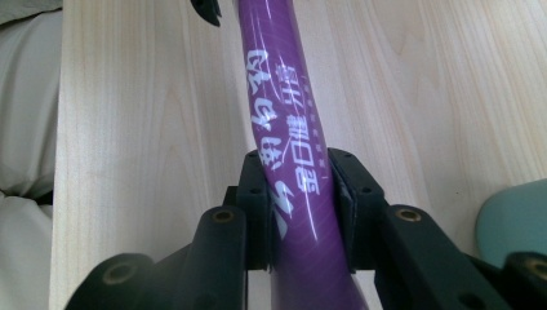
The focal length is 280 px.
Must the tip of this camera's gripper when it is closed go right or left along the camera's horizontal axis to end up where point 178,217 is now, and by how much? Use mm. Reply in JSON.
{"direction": "left", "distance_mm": 65}

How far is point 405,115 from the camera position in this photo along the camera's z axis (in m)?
0.194

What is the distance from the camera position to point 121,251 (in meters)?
0.159

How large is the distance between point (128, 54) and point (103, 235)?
11.9 centimetres

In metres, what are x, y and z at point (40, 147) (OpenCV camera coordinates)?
(-0.228, -0.007, 0.272)

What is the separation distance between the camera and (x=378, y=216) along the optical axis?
0.075 meters

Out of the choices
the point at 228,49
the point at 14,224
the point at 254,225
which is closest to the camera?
the point at 254,225

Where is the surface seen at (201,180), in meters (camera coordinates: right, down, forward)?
(-0.044, 0.016, 0.173)

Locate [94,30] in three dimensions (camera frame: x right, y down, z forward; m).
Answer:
(-0.124, -0.086, 0.193)

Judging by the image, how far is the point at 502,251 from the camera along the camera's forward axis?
0.154m

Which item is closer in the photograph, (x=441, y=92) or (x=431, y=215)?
(x=431, y=215)

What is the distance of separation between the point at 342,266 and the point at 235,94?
0.140 meters

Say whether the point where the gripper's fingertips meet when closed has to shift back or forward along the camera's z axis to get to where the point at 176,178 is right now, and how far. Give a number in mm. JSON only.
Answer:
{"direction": "forward", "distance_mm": 59}

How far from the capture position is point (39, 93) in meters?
0.260

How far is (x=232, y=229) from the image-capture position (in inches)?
2.60

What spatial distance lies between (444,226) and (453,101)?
0.090m

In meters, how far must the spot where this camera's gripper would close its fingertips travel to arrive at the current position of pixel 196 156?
0.085

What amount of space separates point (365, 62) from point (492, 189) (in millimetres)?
121

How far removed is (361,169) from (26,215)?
31.2 cm

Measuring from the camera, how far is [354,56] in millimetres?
204

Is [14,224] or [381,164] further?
[14,224]

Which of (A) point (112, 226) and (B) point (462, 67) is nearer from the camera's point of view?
(A) point (112, 226)

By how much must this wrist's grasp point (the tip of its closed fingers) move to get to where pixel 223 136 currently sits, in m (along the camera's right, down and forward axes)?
(-0.041, -0.018, 0.069)

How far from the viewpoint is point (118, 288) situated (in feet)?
0.174

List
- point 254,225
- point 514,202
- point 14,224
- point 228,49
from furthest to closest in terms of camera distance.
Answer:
point 14,224
point 228,49
point 514,202
point 254,225

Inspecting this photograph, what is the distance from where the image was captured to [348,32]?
0.686 ft
